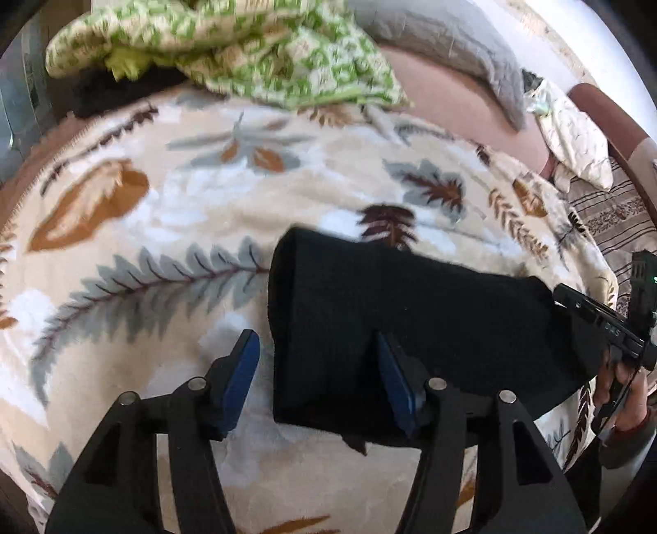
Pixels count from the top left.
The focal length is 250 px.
camera depth of the leaf-print blanket at (164, 230) (millimeters): 170
which farther the point at (483, 362) or the point at (152, 193): point at (152, 193)
depth of the black pants at (394, 325) (millimeters): 133
the point at (344, 143)/the point at (319, 405) farther from lens: point at (344, 143)
depth to the point at (437, 314) (millimeters): 143
camera depth of the point at (287, 268) (millimeters): 140
